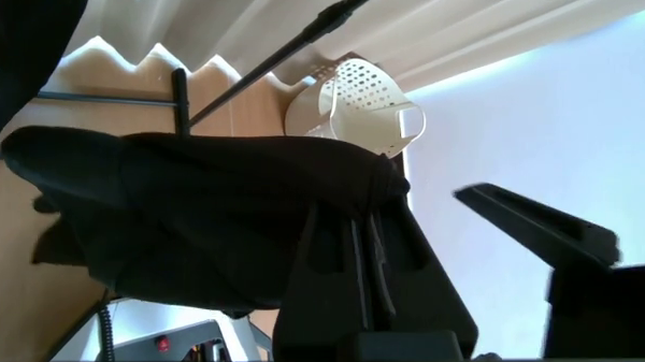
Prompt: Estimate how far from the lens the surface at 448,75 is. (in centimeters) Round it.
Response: Around 147 cm.

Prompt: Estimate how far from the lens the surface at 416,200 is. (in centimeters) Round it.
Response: Around 168 cm.

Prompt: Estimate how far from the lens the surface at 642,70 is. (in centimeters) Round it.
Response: Around 103 cm.

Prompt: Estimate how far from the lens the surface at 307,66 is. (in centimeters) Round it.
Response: Around 129 cm.

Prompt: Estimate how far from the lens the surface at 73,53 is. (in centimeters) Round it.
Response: Around 102 cm.

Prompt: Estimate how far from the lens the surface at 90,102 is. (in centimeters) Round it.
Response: Around 103 cm.

